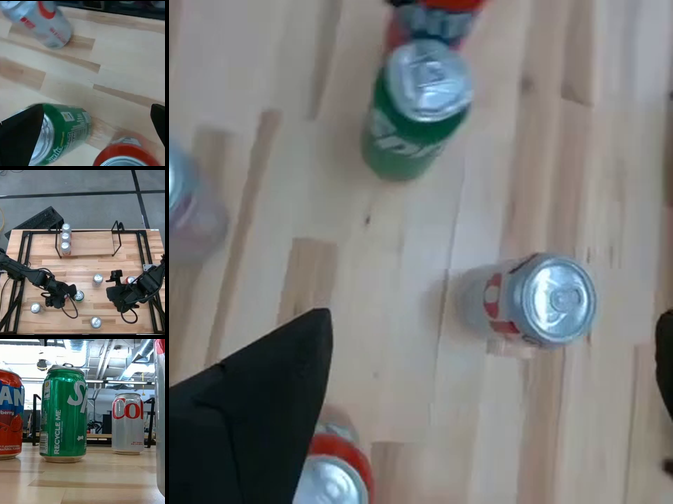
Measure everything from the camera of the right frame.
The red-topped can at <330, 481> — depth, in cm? About 23.9 cm.
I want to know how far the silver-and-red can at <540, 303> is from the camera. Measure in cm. I'd estimate 28.5 cm.
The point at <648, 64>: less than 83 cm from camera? Yes
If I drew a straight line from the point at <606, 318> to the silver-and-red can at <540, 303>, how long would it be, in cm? My estimate is 17.9 cm.
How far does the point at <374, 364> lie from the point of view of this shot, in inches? The depth is 14.7 in.
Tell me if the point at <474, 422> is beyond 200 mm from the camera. Yes
